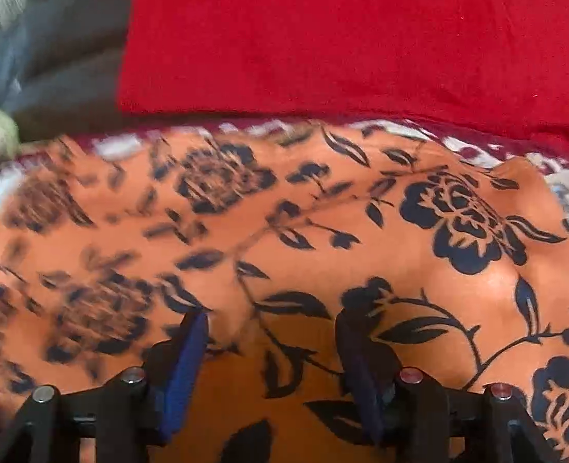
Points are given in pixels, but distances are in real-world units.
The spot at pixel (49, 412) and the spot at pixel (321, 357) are 9 cm apart.
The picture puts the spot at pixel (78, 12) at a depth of 46 cm.
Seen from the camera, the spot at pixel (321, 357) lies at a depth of 11 cm.
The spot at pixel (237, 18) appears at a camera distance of 36 cm.
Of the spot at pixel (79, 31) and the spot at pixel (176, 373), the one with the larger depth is the spot at pixel (79, 31).
